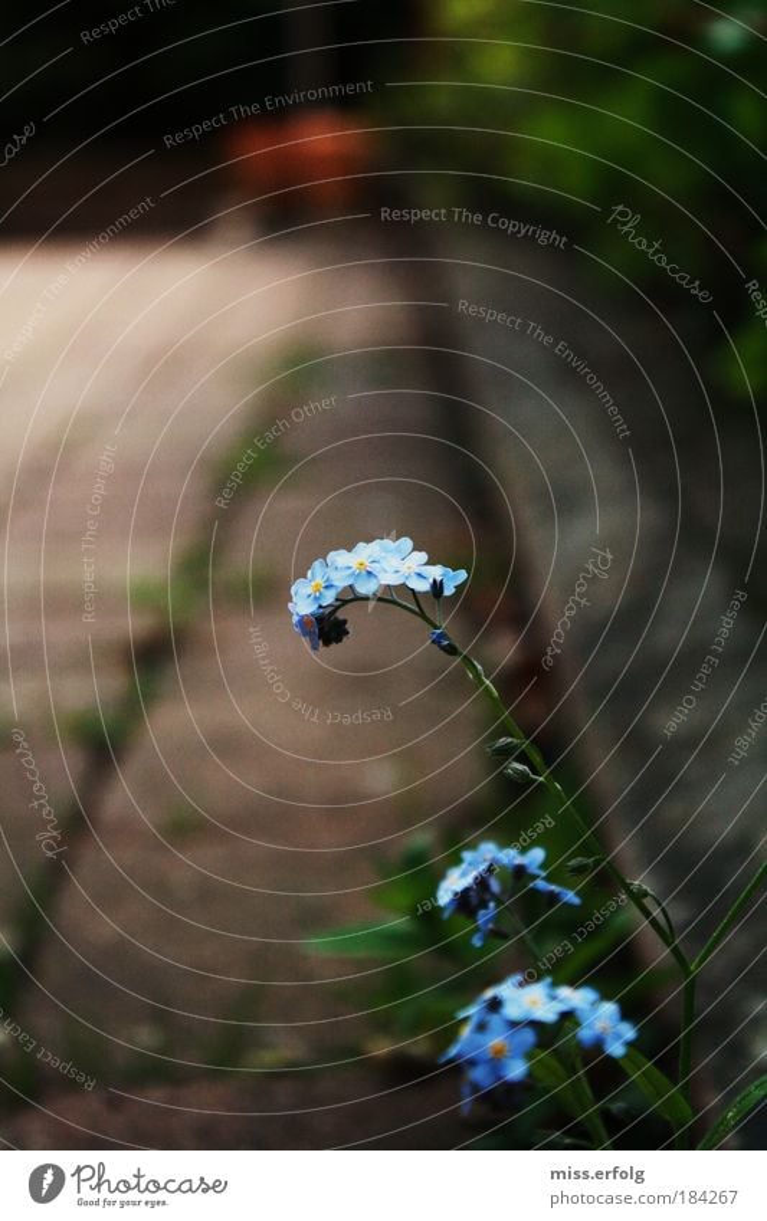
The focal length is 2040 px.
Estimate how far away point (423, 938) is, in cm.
49.9
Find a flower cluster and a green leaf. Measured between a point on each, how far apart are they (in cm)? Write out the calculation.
Flower cluster: pixel (523, 1026), depth ≈ 35.1 cm
Green leaf: pixel (656, 1089), depth ≈ 35.8 cm
Offset in the image plane ≈ 2.7 cm
Depth offset = 35.8 − 35.1 = 0.7 cm
Distance = √(offset in the image plane² + depth offset²) = √(2.7² + 0.7²) = 2.8 cm
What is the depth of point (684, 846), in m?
0.523
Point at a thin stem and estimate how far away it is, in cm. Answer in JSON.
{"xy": [543, 775], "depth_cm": 34.3}
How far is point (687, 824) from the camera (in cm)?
53.3
